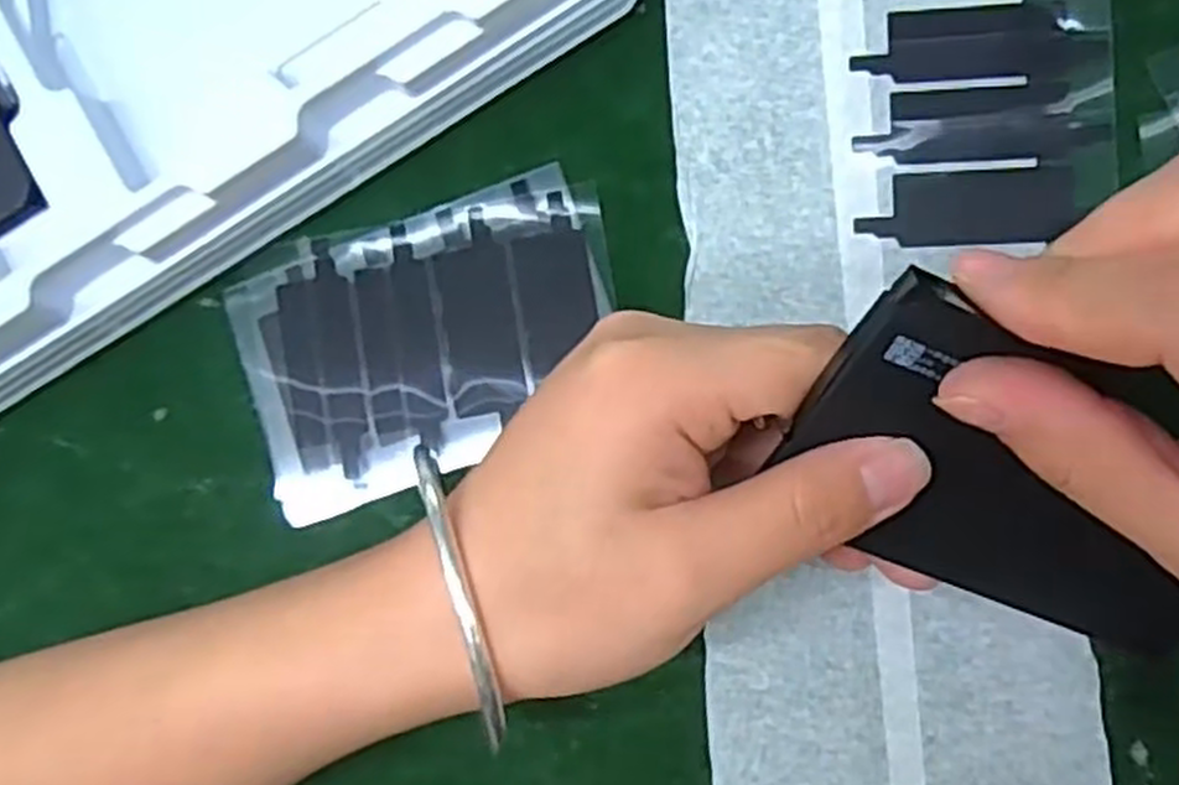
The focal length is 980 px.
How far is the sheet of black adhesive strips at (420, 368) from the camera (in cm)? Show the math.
Opposite edges: (251, 403), (610, 288)
Real span ≈ 9.6 cm
Apparent span = √((610 − 251)² + (403 − 288)²) = 377 px
Depth = focal length × real span ÷ apparent span = 980 × 9.6 ÷ 377 = 25.0 cm
